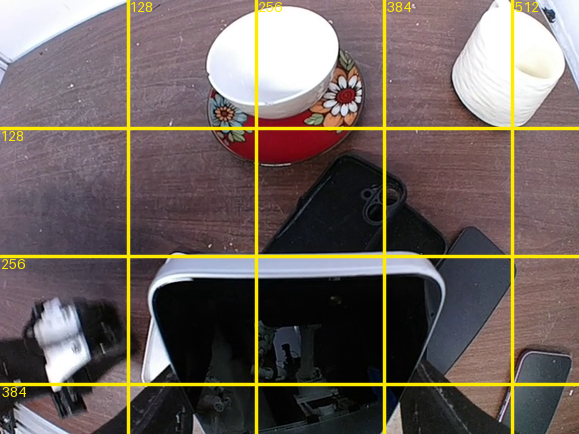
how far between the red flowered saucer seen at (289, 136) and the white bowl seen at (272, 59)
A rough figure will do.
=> around 75 millimetres
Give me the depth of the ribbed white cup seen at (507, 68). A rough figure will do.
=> around 191 millimetres
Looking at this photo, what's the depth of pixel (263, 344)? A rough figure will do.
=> around 81 millimetres
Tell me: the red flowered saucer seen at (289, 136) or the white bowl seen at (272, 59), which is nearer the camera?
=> the white bowl
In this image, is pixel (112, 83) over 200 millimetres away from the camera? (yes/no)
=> yes
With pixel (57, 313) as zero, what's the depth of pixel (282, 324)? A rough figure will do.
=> around -91 millimetres
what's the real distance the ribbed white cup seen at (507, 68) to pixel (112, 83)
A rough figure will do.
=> around 471 millimetres
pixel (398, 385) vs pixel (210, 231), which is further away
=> pixel (210, 231)
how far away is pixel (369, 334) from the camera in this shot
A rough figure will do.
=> around 79 millimetres
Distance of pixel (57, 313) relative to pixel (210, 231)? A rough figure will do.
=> around 160 millimetres
